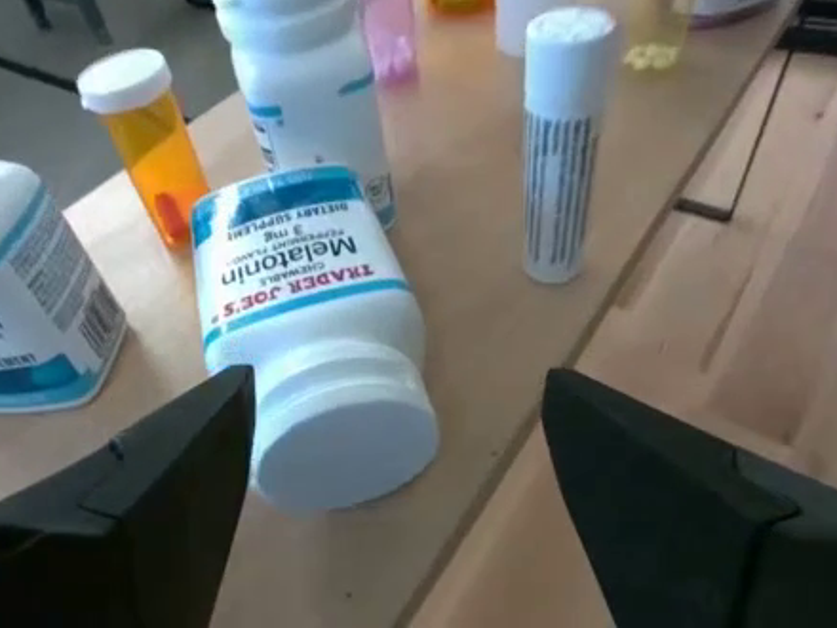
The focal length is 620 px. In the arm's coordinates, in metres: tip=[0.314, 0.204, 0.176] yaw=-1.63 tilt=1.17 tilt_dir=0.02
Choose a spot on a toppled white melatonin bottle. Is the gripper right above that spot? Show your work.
Toppled white melatonin bottle: pixel (312, 332)
Going straight down, the gripper lands at: (432, 506)
Error right in the image: about -0.022 m
Error up in the image: about 0.025 m
Image right, in the arm's axes = (cos(yaw), sin(yaw)) = (cos(-1.63), sin(-1.63)) = (-0.059, -0.998)
Image up, in the arm's axes = (-sin(yaw), cos(yaw)) = (0.998, -0.059)
Move = error right * image right + error up * image up = -0.022 * (-0.059, -0.998) + 0.025 * (0.998, -0.059) = (0.026, 0.020) m
New position = tip + move = (0.314, 0.204) + (0.026, 0.020) = (0.340, 0.224) m
Length of the move = sqrt(0.026^2 + 0.020^2) = 0.033 m
Lined up (within 0.02 m)? 0.033 >= 0.02, so no
